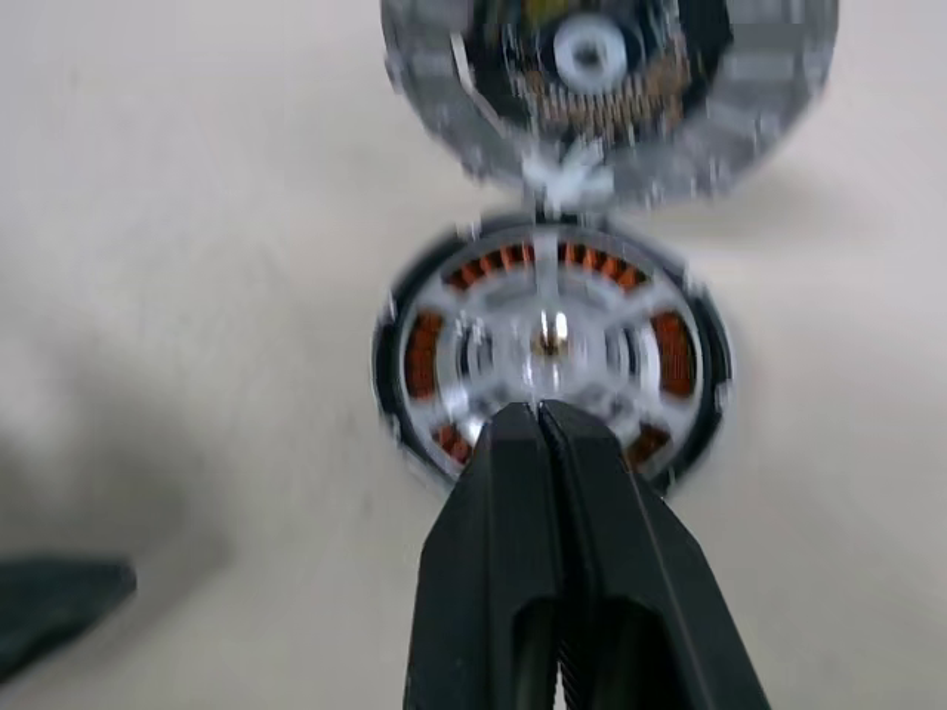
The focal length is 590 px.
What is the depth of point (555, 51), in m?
0.133
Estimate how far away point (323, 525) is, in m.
0.165
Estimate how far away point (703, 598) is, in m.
0.060
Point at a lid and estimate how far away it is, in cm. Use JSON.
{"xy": [597, 104], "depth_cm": 14.1}
